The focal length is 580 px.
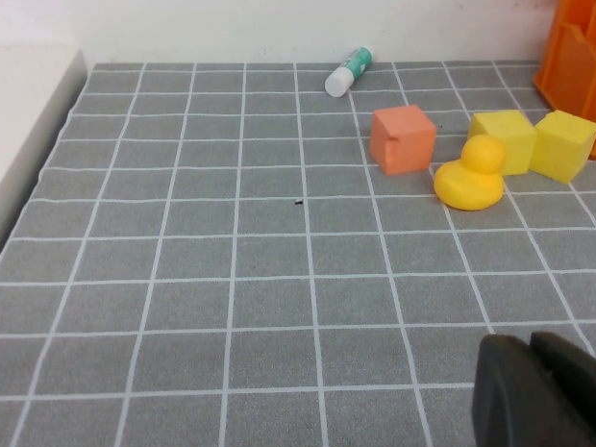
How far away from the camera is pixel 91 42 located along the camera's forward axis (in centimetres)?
58.5

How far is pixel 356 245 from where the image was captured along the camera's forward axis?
0.39 m

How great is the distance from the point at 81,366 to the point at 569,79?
16.82 inches

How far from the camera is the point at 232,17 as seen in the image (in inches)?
22.32

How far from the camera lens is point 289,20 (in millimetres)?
568

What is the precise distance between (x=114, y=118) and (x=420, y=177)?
0.27 metres

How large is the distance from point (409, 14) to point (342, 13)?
0.211ft

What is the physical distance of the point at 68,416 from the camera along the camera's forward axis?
0.964 feet

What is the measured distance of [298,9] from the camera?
22.10 inches

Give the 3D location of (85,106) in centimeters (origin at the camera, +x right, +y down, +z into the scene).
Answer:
(-19.2, -10.6, 52.7)

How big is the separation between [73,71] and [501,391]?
55.9 cm

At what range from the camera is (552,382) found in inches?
3.58

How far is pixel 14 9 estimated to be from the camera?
1.851ft

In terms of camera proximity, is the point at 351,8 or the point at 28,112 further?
the point at 351,8

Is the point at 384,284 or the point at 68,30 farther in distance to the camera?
the point at 68,30

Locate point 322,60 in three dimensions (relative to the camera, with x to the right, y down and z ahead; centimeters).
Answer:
(2.5, -16.6, 59.3)

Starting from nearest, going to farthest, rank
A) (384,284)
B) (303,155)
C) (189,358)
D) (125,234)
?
(189,358), (384,284), (125,234), (303,155)

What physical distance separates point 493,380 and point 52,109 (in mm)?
495

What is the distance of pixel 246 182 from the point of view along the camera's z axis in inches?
17.40

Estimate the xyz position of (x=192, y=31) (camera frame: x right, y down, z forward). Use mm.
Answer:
(-104, -189, 576)

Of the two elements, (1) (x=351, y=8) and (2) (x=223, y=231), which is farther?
(1) (x=351, y=8)

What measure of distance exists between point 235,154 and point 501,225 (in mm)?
210

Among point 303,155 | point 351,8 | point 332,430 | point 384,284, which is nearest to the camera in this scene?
point 332,430
